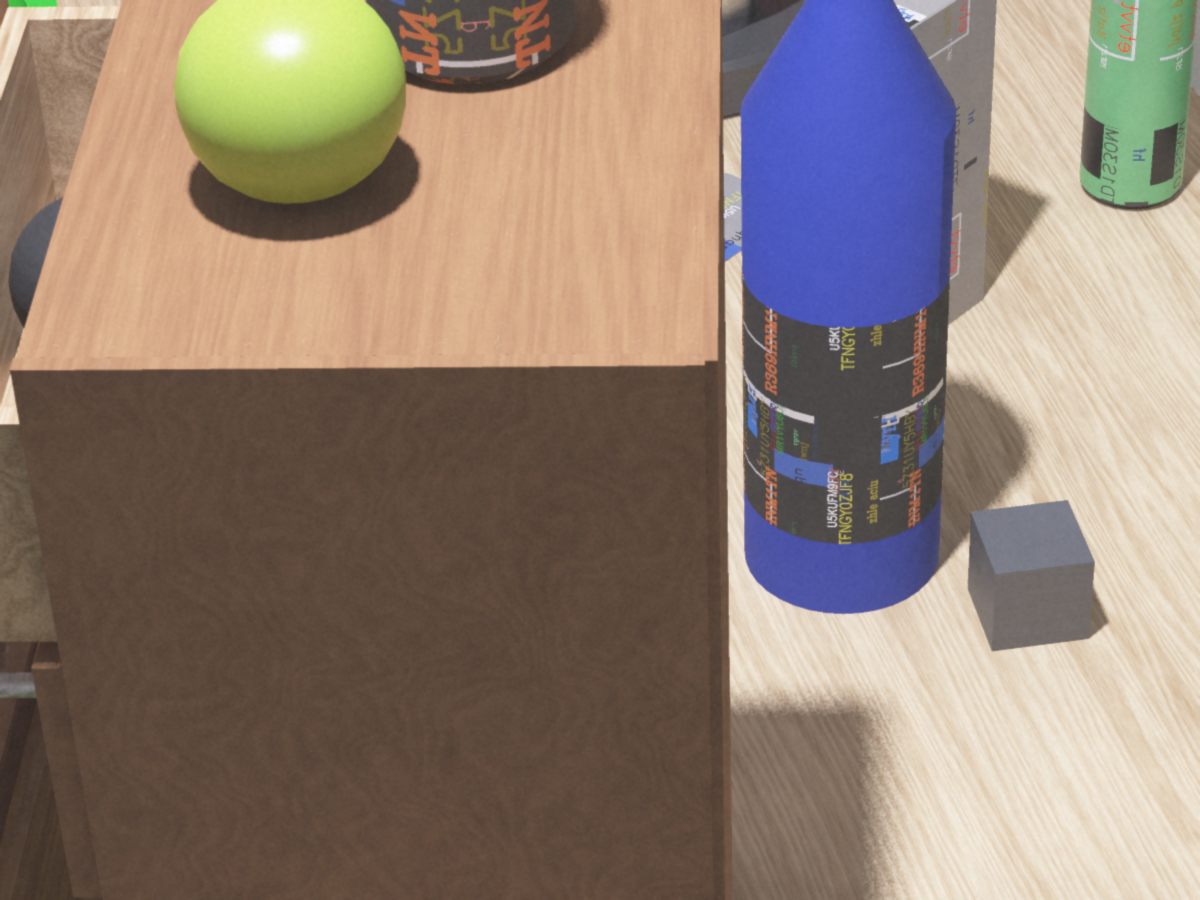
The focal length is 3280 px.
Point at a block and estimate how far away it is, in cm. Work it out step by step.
Location: (1030, 575)
Opposite edges: (1022, 505), (1039, 644)
Span in pixels = sqrt((1039 - 1022)^2 + (644 - 505)^2) = 140 px
Physical span: about 6.1 cm
Depth = focal length * physical span / span in pixels = 3280 * 6.1 / 140 = 142.9 cm
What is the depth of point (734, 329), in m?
1.623
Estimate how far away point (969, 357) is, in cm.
159.8
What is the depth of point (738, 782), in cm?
136.5
